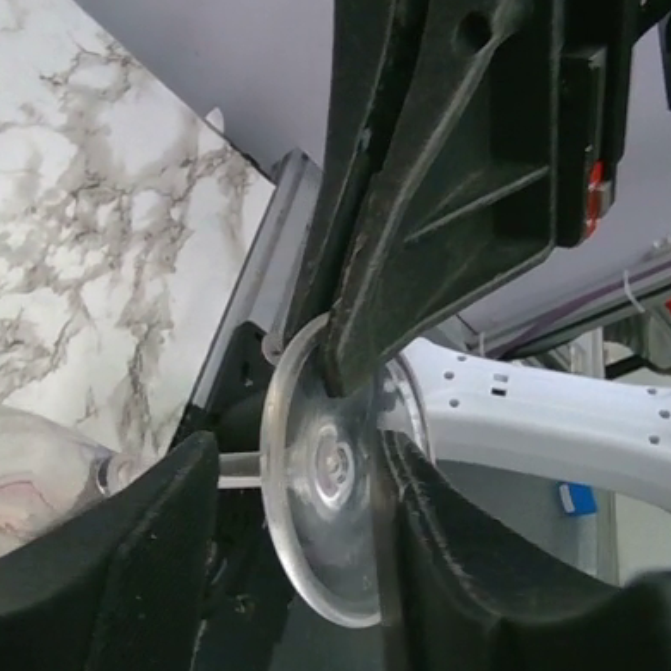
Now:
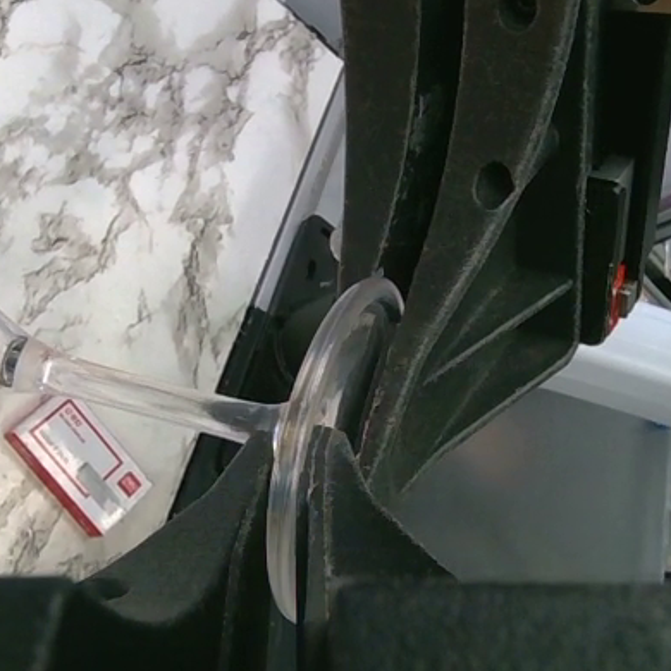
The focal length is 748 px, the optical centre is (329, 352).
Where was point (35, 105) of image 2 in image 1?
out of view
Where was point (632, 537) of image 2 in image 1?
hidden
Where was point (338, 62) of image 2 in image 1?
[270, 186]
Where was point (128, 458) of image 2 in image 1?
hidden
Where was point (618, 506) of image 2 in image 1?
hidden
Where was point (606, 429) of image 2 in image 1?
[520, 517]
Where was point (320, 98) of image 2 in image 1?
[254, 218]
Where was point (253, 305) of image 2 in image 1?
[191, 402]
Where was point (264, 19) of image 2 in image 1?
[204, 149]
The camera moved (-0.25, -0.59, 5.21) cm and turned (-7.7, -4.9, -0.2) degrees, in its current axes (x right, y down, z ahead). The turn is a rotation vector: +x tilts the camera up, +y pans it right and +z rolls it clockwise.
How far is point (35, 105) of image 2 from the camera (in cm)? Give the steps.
Match in image 1: out of view, so can't triangulate
Depth by eye: about 41.3 cm
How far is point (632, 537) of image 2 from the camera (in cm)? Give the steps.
Match in image 1: hidden, so can't triangulate
Depth by eye: about 70.6 cm
